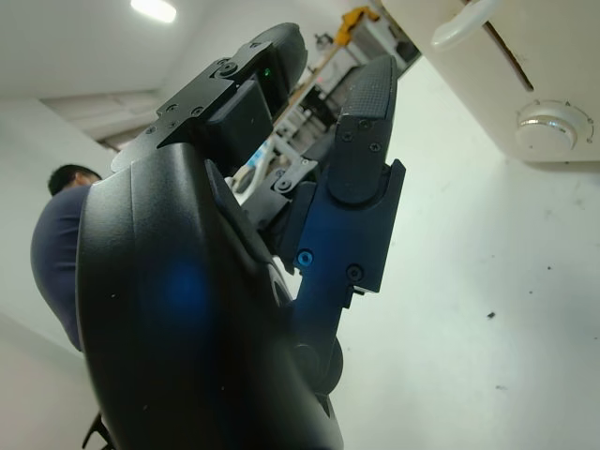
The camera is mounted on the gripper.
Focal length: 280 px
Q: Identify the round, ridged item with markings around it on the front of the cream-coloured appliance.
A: It is a control dial.
Q: distance camera the lever near (460, 21)
A: about 13.0cm
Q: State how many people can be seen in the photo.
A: One person.
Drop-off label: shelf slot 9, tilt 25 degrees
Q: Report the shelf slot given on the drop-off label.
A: Slot 9.
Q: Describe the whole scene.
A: A black robotic gripper reaches over a white surface marked with a few dark specks, near a cream-coloured appliance. Behind it, a dark-haired person in dark blue is partly hidden by the gripper, in a room with white walls and a ceiling light.
Q: Can you tell how far the point at (586, 409) is from the camera?
A: about 10.8cm
